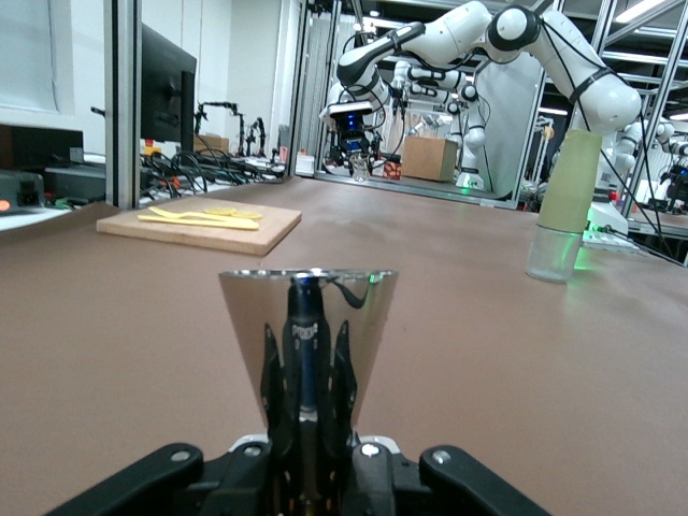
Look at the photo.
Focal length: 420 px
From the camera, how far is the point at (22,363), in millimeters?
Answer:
Depth: 264 mm.
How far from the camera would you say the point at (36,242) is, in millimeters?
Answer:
Somewhere near 505 mm.
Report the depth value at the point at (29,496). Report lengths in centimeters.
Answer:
About 17.6 cm.
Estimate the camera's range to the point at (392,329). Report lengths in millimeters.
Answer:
Maybe 398 mm.
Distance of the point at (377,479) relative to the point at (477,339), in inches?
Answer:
Best guess: 12.9 in.
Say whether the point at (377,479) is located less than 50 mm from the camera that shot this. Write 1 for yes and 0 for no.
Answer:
0
